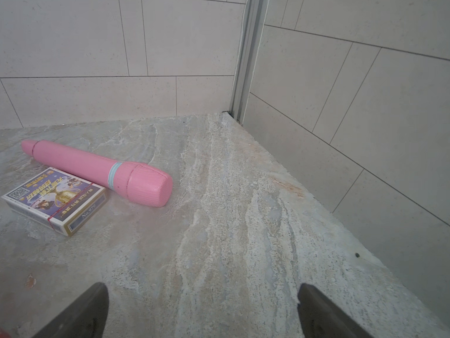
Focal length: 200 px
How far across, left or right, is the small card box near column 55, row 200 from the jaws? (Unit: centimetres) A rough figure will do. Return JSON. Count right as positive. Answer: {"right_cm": -16}
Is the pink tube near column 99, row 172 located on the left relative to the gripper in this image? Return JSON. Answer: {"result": true}
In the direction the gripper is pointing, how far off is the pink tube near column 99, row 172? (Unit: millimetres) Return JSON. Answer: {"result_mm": 155}
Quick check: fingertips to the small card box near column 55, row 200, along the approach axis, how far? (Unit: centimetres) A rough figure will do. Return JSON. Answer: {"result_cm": 12}
